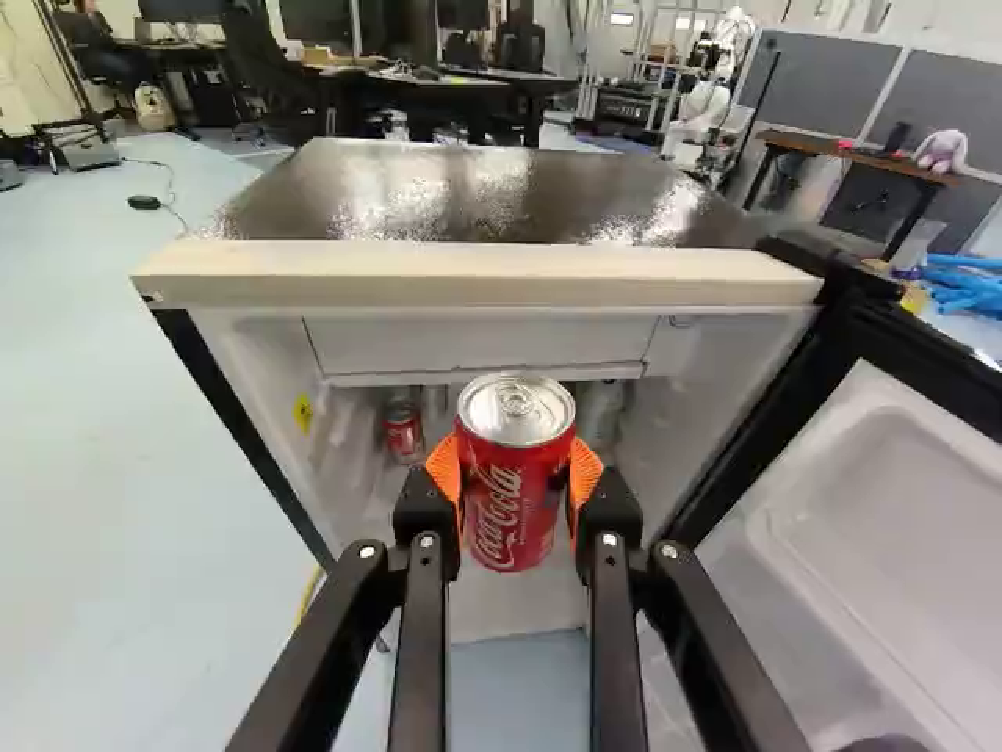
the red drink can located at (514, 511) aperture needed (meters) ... 0.03
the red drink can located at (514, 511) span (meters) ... 0.08
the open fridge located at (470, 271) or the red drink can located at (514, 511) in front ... red drink can
